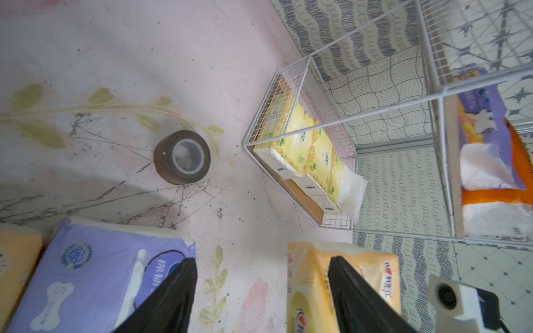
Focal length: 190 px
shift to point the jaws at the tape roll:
9.0 centimeters to the left / 0.1 centimeters up
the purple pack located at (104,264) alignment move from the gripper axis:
10.8 centimeters to the left / 2.7 centimeters down
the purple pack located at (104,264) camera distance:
12.7 centimeters
